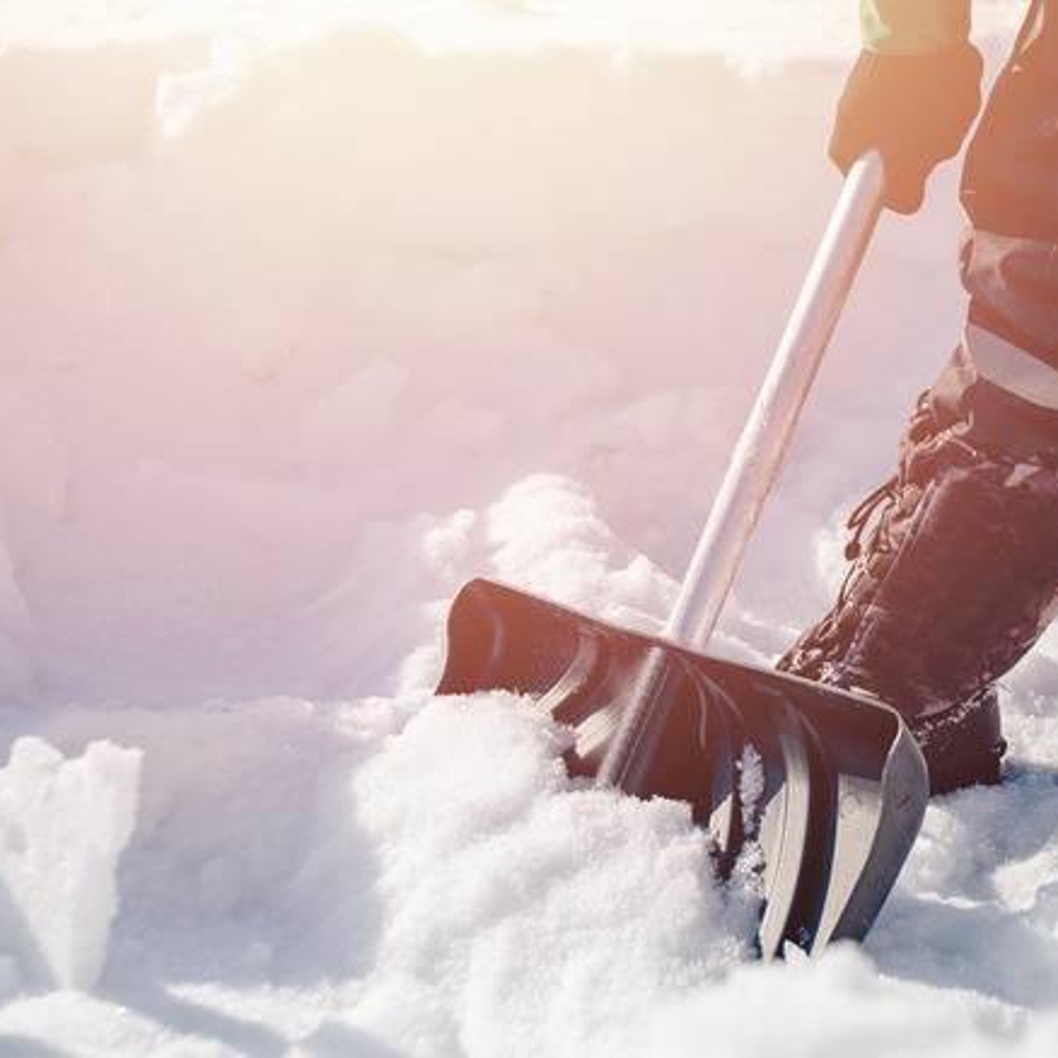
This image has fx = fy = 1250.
[request] What's the 3D distance the snow shovel at (713, 711) to the glove at (907, 117)?
[reply] 22.0 inches
[request] Is the camera more than 70 inches away from the winter boot at (952, 588)?
[reply] no
[request] What's the camera's distance to the glove?
[reply] 44.5 inches
[request] Estimate, in the real 3D scene, the distance from point (580, 873) to the metal shovel shaft at (752, 469).
[reply] 14.7 inches
